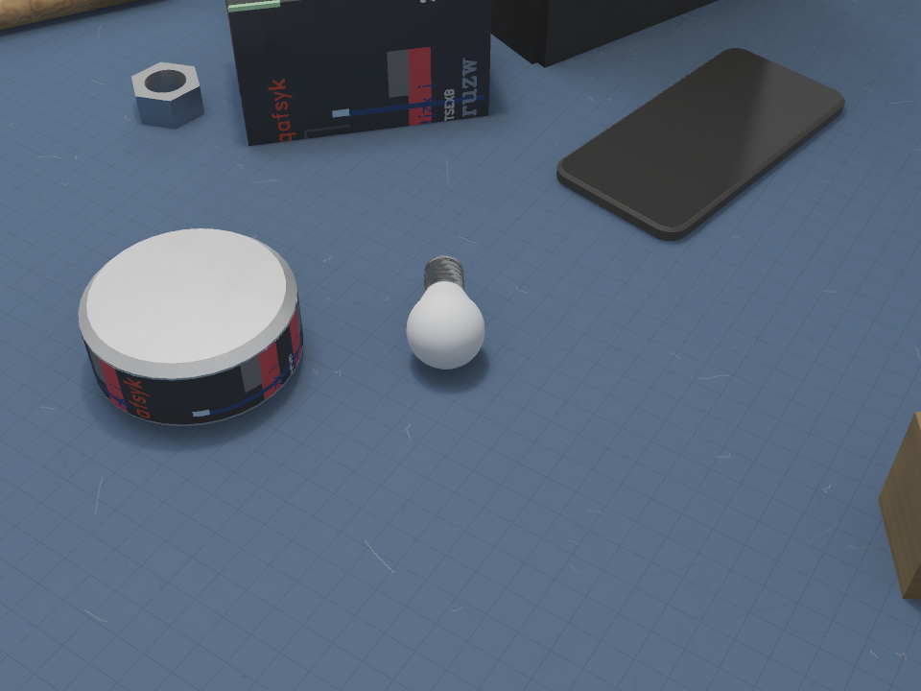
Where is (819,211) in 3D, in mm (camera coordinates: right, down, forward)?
(169, -63, 554)

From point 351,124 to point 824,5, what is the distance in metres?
0.296

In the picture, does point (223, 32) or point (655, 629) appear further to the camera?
point (223, 32)

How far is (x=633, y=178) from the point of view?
1.831 feet

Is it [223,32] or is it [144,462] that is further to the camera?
[223,32]

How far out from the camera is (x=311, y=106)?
57.9 centimetres

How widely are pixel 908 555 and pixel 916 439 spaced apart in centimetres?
4.0

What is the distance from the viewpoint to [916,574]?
0.396 meters

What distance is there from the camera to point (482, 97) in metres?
0.597

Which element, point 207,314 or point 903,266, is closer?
point 207,314

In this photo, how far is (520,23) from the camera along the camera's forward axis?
634 mm

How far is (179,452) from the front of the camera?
0.451 meters

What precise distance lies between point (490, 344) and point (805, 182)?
0.189m

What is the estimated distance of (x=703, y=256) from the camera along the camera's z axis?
53.1cm

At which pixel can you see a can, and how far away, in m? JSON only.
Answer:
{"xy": [192, 326], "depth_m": 0.449}

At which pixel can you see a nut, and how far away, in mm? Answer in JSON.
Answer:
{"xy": [168, 95], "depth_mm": 589}

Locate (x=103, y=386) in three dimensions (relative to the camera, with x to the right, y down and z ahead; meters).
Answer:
(-0.139, 0.016, 0.460)

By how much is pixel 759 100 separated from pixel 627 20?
96mm

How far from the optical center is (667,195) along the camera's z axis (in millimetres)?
549
